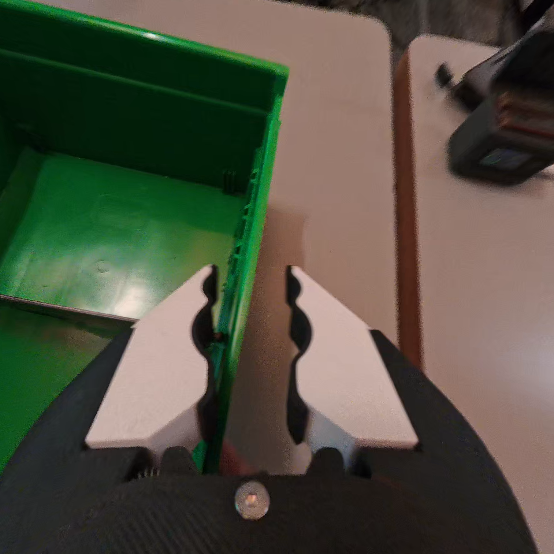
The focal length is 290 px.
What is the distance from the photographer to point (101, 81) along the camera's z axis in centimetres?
17.5

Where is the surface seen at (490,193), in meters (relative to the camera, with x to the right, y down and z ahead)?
(0.201, -0.078, 0.307)

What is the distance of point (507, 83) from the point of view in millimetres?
276

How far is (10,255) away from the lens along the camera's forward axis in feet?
0.661

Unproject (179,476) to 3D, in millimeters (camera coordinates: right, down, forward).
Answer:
(-17, 36, 49)

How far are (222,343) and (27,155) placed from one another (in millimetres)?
235

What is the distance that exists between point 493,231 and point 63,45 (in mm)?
352

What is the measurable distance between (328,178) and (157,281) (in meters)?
0.173

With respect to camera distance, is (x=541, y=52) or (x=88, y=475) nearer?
(x=88, y=475)

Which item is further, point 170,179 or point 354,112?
point 354,112

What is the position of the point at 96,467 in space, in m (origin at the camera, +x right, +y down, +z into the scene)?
(-0.035, 0.037, 0.052)

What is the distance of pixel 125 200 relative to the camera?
0.757 feet

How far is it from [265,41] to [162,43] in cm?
20.2

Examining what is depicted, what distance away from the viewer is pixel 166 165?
0.761 feet

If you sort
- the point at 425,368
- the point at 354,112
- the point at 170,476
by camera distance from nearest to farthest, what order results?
the point at 170,476 → the point at 425,368 → the point at 354,112

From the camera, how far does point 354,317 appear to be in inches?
3.93

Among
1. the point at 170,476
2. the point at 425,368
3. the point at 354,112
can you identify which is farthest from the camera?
the point at 354,112

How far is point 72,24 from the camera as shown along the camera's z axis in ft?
0.495

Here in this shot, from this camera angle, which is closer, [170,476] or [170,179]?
[170,476]

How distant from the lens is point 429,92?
33.4 cm

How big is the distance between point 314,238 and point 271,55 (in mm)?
200

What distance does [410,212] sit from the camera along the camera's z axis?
289 millimetres

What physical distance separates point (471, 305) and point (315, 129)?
20.9 cm
